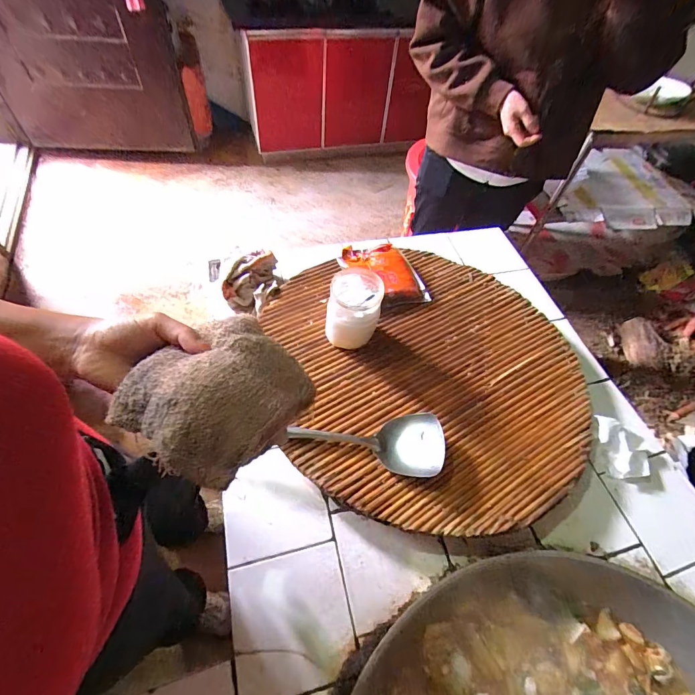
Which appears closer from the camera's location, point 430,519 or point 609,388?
point 430,519

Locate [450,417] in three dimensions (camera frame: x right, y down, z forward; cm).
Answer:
(16.3, 11.1, 60.0)

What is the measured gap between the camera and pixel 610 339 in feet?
6.00

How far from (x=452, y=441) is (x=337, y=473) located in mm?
182

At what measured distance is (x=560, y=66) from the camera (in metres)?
0.77

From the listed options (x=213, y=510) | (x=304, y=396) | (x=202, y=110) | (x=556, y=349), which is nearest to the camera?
(x=304, y=396)

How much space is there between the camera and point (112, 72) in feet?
6.46

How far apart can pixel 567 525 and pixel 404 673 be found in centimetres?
31.4

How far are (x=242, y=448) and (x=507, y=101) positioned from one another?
90.4cm

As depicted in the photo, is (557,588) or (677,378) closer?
(557,588)

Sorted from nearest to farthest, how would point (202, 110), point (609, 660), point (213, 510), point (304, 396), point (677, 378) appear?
point (304, 396)
point (609, 660)
point (213, 510)
point (677, 378)
point (202, 110)

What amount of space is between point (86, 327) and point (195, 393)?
135 mm

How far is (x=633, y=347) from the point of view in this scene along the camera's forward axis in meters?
1.75

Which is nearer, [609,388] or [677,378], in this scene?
[609,388]

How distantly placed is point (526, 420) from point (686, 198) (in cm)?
187.7

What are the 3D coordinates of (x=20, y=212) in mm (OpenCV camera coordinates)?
(-1732, -714, 2005)

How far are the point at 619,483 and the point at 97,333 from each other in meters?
0.75

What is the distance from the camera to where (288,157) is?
226.1 cm

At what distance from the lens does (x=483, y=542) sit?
21.76 inches

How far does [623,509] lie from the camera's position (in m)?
0.59

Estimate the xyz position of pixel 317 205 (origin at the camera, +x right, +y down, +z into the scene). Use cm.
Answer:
(-17.7, -82.9, 220.6)

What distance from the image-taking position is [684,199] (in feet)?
5.73

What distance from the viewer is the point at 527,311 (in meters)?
0.75
